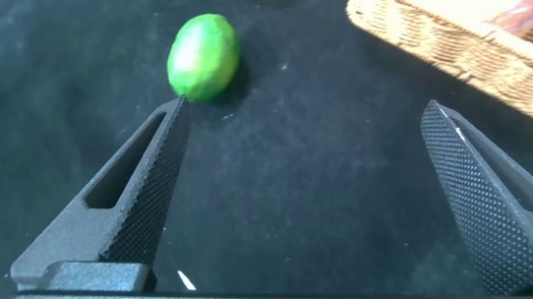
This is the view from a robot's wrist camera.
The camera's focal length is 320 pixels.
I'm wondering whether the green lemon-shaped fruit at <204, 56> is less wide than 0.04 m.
Nope.
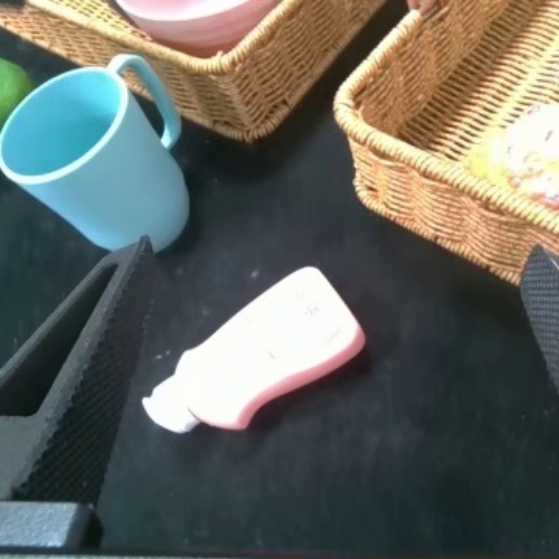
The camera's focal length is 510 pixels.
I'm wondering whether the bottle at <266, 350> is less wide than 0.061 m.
Yep.
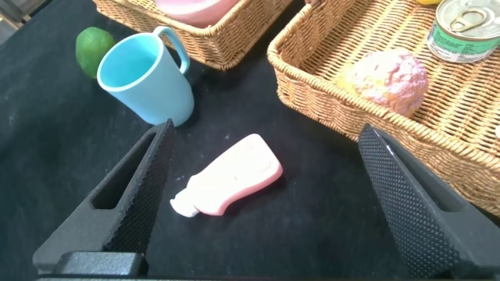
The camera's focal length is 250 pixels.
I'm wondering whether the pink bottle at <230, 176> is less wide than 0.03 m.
Nope.
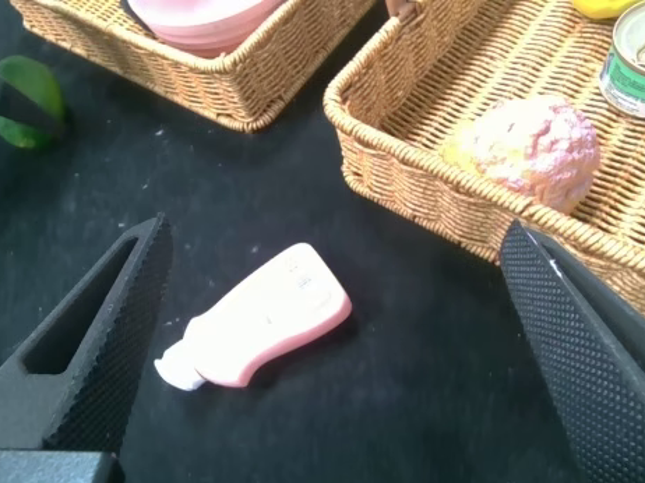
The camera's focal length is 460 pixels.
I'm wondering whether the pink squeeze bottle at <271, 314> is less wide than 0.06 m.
Yep.
